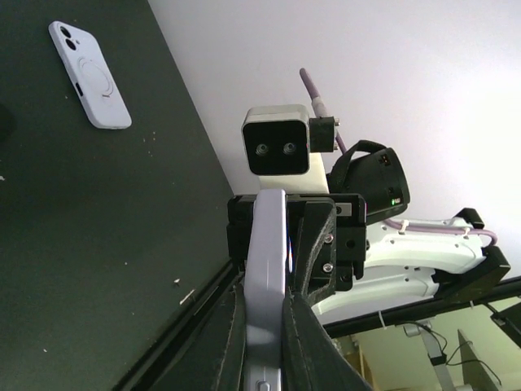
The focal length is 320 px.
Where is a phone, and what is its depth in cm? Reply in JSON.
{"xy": [76, 45], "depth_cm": 43.3}
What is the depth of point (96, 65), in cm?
45.5
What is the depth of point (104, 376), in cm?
31.5
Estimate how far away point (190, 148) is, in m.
0.652
